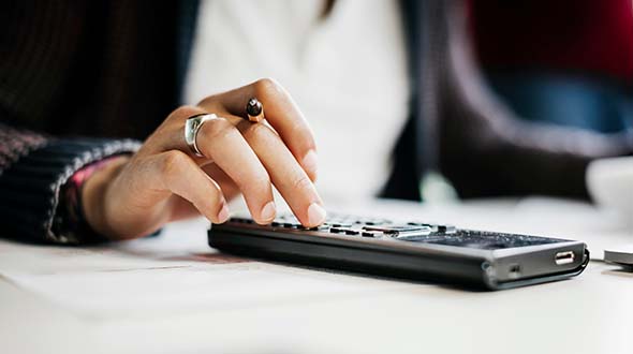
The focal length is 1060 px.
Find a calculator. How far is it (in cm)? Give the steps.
Location: (405, 249)
Edges: (208, 233), (585, 265)
Apparent size = √((585 - 208)² + (265 - 233)²) = 378 px
True size ≈ 16.6 cm
Depth = focal length × true size / apparent size = 1060 × 16.6 / 378 = 46.6 cm
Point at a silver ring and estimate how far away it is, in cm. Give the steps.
Location: (194, 129)
Edges: (191, 151), (201, 114)
Apparent size = √((201 - 191)² + (151 - 114)²) = 38 px
True size ≈ 2.0 cm
Depth = focal length × true size / apparent size = 1060 × 2.0 / 38 = 55.8 cm
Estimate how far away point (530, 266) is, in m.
0.448
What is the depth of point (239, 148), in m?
0.528
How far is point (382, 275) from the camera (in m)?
0.469
